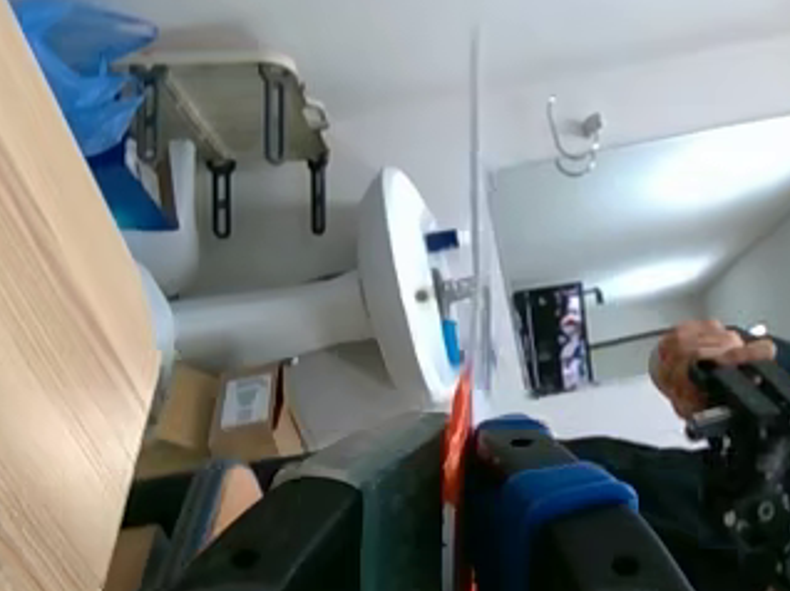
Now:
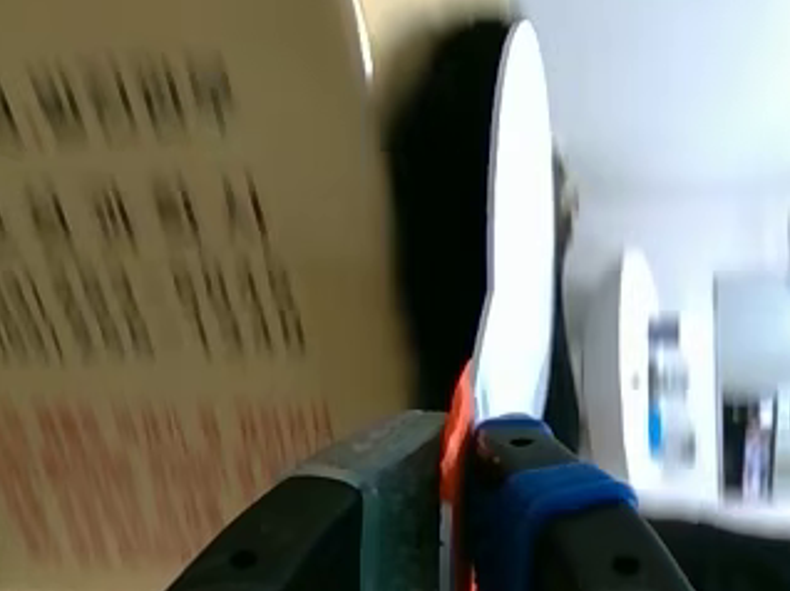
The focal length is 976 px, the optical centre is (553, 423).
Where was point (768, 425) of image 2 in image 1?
[578, 318]
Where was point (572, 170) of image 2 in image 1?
[307, 85]
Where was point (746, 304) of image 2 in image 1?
[521, 193]
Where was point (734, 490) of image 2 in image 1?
[552, 380]
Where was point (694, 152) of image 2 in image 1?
[437, 45]
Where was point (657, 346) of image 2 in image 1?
[437, 255]
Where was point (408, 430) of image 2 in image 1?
on the gripper
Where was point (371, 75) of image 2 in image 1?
out of view
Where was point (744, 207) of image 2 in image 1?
[500, 96]
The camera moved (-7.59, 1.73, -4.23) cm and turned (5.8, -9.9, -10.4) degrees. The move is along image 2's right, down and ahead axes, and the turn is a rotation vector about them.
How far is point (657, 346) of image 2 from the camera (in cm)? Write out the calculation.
In image 1: (437, 255)
Lens distortion: small
Without the rotation = (437, 255) rotated by (-5.8, 9.9, 10.4) degrees = (629, 353)
Parallax in x = 629 - 657 = -28 px
Pixels from centre = 629 - 553 = 76 px
Depth = (focal length * move right - pixels from centre * move ahead) / parallax = (976 * (-7.59) - 76 * (-4.23)) / (-28) = (-7407.84 - (-321.48)) / (-28) = -7086.36 / (-28) = 253.1 cm
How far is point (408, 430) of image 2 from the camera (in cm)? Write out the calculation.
In image 1: it moves with the camera, so can't triangulate
Depth by eye: about 11.0 cm
